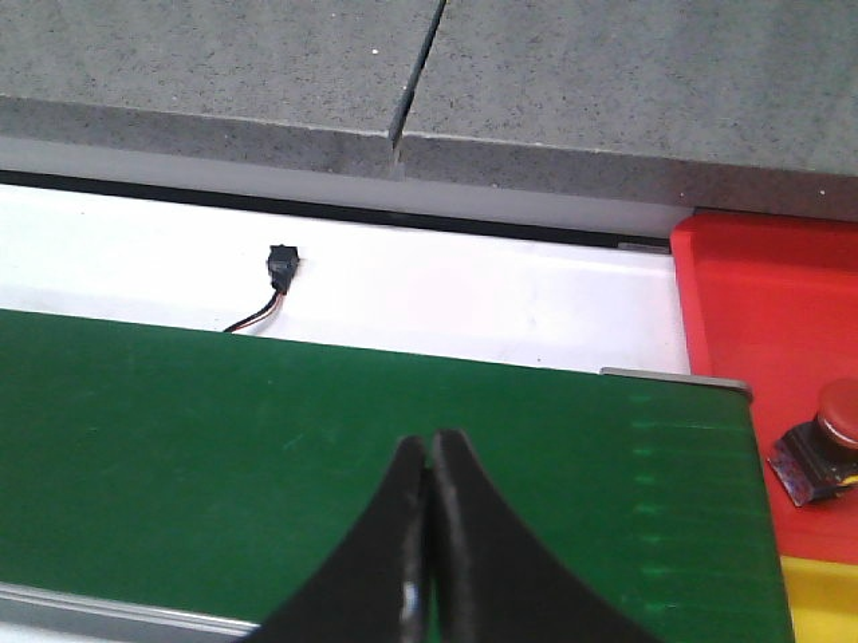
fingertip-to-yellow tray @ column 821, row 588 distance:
31 cm
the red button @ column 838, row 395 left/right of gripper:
Right
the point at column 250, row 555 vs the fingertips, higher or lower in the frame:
Lower
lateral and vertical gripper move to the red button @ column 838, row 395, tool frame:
21 cm right; 9 cm down
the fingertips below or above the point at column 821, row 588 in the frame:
Above
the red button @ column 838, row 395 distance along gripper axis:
21 cm
